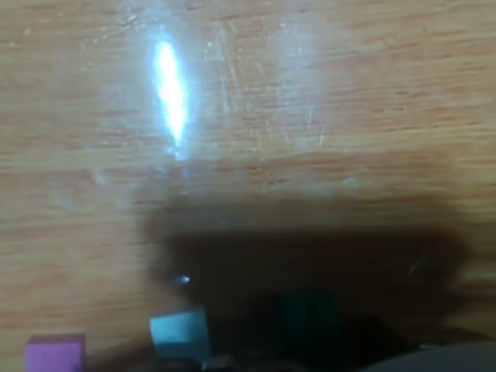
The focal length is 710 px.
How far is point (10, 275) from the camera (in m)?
0.214
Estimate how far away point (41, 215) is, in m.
0.214
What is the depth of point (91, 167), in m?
0.214
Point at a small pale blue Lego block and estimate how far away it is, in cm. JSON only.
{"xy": [181, 333], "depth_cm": 20.5}
